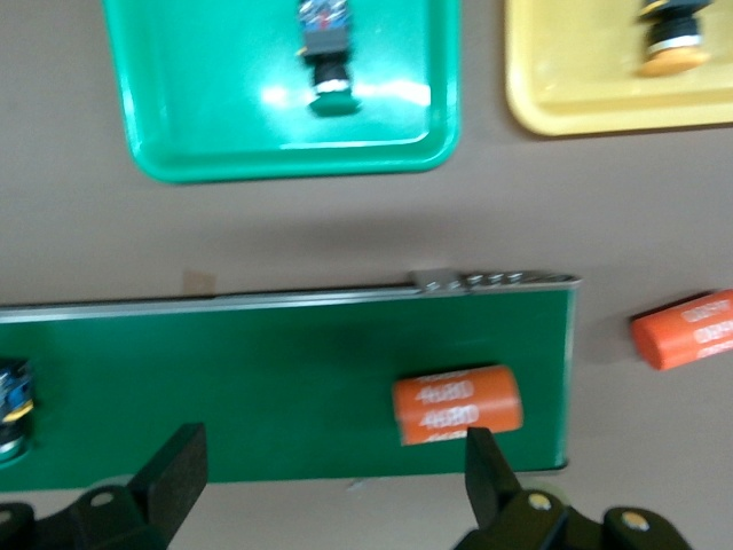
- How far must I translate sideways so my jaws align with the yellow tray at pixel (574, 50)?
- 16.9 centimeters to the right, approximately.
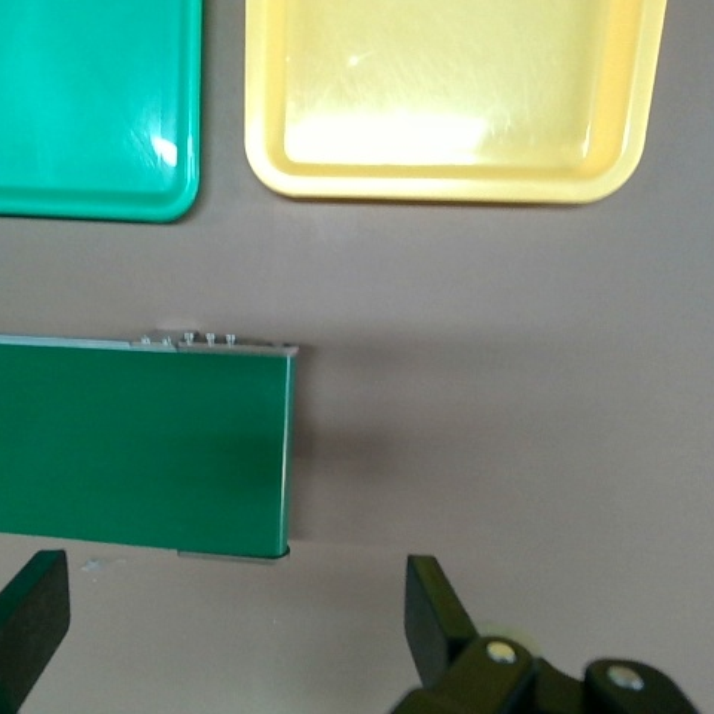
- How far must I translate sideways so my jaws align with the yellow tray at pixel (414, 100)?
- 10.8 centimeters to the right, approximately.
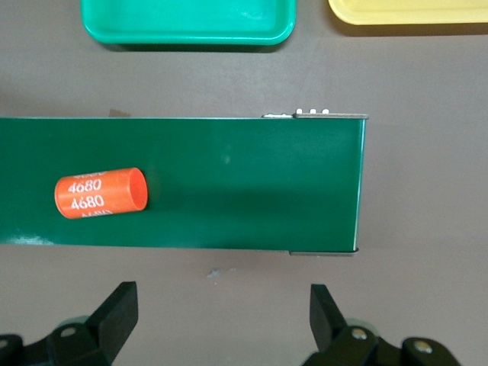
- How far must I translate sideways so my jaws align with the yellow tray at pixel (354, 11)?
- 13.6 centimeters to the right, approximately.
